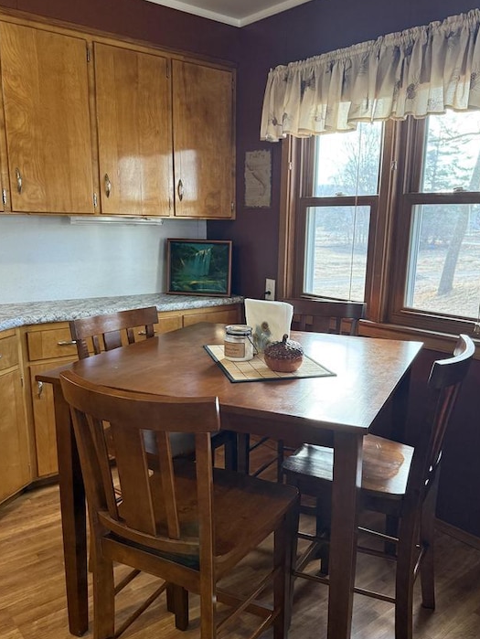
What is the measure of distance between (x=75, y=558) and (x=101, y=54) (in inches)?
100

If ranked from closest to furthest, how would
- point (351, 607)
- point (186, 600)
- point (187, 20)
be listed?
point (351, 607), point (186, 600), point (187, 20)

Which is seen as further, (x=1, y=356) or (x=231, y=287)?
(x=231, y=287)

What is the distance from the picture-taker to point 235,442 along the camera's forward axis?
2.39 meters

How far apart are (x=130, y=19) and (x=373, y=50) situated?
54.9 inches

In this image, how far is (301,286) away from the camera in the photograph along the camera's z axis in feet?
11.1

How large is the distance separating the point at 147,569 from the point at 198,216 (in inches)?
99.8

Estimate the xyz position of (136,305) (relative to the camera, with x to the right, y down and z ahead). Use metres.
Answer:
(-0.60, -0.08, 3.25)

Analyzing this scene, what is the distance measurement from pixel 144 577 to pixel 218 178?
243 centimetres

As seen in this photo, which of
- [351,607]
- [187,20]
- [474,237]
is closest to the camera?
[351,607]

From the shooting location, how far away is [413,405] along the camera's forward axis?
8.77 ft

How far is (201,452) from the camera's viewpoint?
119 cm

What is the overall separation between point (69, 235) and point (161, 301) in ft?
2.18

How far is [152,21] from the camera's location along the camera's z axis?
3.24 metres

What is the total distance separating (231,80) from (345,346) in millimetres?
2153

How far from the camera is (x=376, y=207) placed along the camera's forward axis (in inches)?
113

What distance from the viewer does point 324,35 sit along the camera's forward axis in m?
3.01

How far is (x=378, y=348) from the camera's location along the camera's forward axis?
2.18m

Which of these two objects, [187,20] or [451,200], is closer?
[451,200]

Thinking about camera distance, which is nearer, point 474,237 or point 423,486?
point 423,486

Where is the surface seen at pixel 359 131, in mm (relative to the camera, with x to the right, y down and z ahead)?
(633, -991, 2941)

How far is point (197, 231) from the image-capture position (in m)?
3.94

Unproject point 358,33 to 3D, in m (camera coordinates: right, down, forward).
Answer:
(0.60, -1.43, 2.82)
